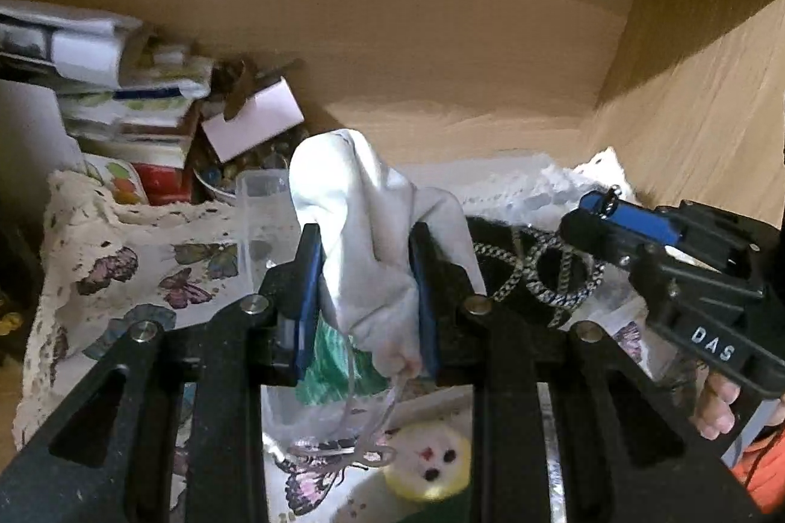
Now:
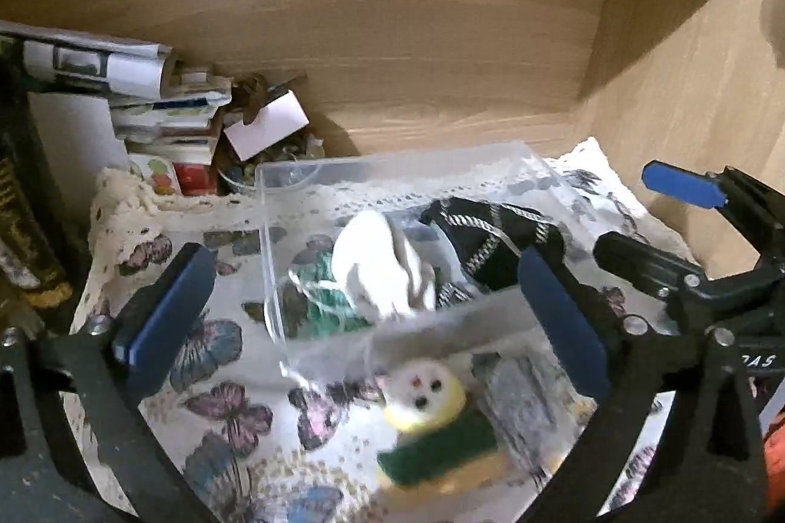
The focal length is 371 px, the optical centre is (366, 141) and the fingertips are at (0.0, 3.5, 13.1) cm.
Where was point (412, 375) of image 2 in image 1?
[422, 445]
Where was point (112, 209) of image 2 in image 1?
[67, 217]
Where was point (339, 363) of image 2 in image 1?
[334, 417]
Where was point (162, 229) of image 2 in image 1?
[125, 242]
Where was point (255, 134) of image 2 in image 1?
[238, 130]
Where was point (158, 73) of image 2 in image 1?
[116, 55]
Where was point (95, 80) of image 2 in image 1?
[40, 64]
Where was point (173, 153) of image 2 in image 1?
[138, 153]
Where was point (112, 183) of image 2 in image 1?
[67, 188]
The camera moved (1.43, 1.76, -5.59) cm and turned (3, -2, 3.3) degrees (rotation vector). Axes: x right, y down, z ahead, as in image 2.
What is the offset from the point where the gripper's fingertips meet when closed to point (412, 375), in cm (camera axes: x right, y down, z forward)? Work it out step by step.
Match in image 1: (422, 445)
Lens distortion: too large to triangulate
Estimated depth ~ 18.2 cm
Right of the camera ~ 2.6 cm
Down from the camera ~ 13.5 cm
Offset = (right, down, depth) - fingertips = (2.6, 13.5, 18.2) - (0.0, 3.5, 13.1) = (2.6, 10.0, 5.1) cm
Is that point where the fingertips would close? no
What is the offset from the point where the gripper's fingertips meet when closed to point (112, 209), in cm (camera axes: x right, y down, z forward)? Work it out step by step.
Match in image 1: (67, 217)
Lens distortion: too large to triangulate
Estimated depth ~ 24.7 cm
Right of the camera ~ -20.8 cm
Down from the camera ~ 5.5 cm
Offset = (right, down, depth) - fingertips = (-20.8, 5.5, 24.7) - (0.0, 3.5, 13.1) = (-20.8, 2.0, 11.6) cm
Is that point where the fingertips would close? no
